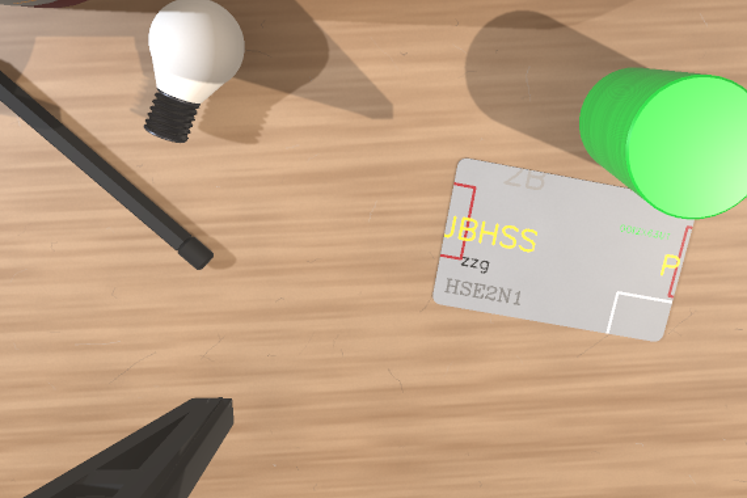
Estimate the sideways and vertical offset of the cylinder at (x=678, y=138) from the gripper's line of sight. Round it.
4 centimeters to the right, 3 centimeters up

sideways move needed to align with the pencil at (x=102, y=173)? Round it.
13 centimeters to the left

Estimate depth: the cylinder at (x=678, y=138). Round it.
18 centimeters

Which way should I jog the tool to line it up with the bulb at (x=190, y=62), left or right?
left

